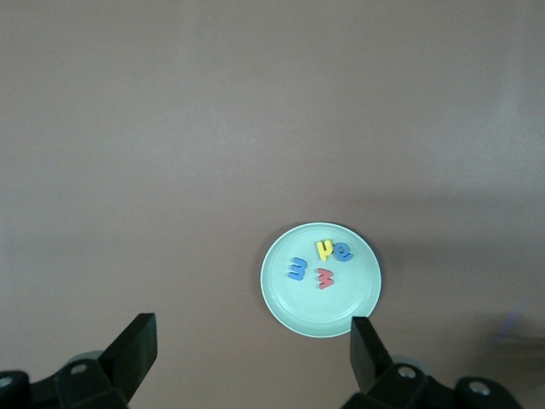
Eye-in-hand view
> From the jaws, how far left or right is the green plate at 315,311?
Options: right 0.080 m | left 0.080 m
right 0.080 m
> how far do I still have to push forward to be even with the green plate at 315,311
Options: 0.268 m | 0.398 m
0.398 m
